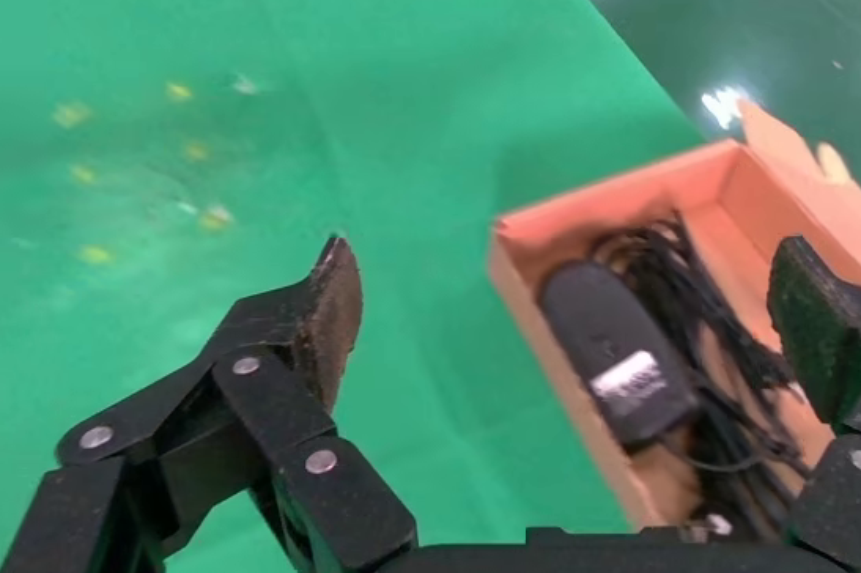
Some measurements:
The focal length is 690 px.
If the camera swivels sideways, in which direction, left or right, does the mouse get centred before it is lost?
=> Right
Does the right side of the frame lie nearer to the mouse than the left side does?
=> Yes
